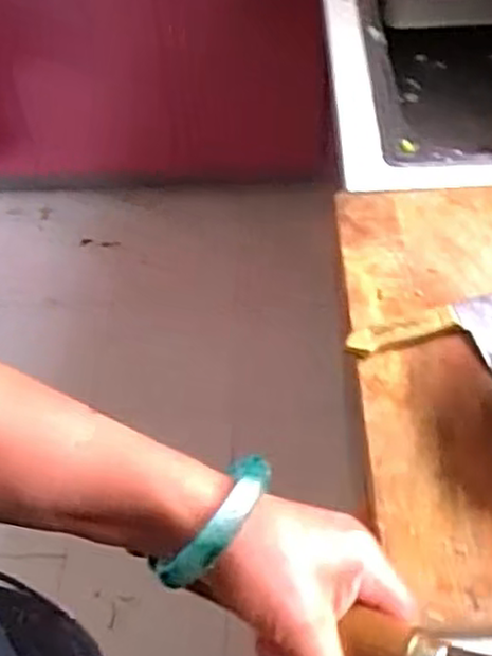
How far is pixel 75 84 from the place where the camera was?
1887mm

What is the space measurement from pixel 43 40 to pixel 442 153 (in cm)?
125.2

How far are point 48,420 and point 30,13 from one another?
5.318ft

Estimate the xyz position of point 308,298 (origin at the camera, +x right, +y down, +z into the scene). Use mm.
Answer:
(160, -77, 1944)

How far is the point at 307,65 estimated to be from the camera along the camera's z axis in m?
1.72

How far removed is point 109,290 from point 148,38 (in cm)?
65.0

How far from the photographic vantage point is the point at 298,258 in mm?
1975

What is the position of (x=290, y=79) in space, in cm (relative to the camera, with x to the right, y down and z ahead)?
(10.8, -60.1, 177.7)

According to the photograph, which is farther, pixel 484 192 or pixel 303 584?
pixel 484 192

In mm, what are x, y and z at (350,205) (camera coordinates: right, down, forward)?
(119, -138, 844)

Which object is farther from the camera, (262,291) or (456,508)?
(262,291)

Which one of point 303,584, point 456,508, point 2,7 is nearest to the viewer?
point 303,584

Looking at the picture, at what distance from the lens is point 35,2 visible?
5.614ft

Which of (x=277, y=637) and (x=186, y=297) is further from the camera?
(x=186, y=297)

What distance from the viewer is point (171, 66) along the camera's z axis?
182.7cm

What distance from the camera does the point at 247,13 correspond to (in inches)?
64.40

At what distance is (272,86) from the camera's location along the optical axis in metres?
1.81

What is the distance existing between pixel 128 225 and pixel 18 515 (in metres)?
1.67

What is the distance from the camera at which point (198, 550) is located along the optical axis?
1.181 feet

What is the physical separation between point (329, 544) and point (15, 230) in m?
1.79

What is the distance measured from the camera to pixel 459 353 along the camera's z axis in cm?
71.1

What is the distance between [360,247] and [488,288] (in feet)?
0.45

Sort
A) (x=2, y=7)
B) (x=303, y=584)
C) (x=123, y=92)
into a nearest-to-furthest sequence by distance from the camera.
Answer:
(x=303, y=584) → (x=2, y=7) → (x=123, y=92)
